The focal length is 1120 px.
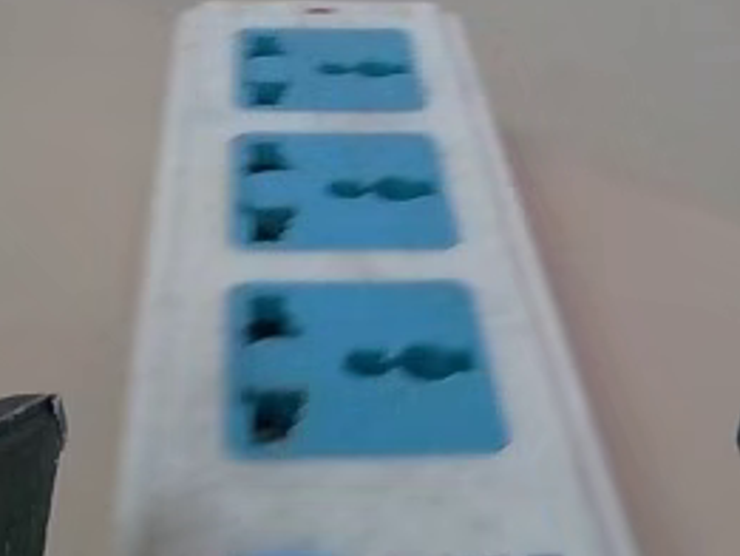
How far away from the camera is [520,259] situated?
17.0 centimetres

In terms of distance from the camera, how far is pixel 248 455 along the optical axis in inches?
5.25

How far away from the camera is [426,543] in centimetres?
12.3

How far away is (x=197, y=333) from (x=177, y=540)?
38 millimetres

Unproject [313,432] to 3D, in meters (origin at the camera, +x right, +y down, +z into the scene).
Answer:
(-0.007, 0.019, 0.137)

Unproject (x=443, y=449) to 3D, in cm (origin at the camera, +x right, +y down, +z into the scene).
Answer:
(0.9, 2.1, 13.5)

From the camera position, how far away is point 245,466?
0.131 metres

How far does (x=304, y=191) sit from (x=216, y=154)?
19mm

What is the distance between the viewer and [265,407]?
0.464 ft

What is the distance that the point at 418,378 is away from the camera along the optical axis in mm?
154

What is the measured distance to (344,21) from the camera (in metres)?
0.237

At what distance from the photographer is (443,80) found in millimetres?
217

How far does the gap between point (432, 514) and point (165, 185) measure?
8.2 centimetres

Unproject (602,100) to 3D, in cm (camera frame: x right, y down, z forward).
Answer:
(5.8, -4.5, 28.7)

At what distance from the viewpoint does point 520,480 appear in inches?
5.20

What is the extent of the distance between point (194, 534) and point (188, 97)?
0.350ft
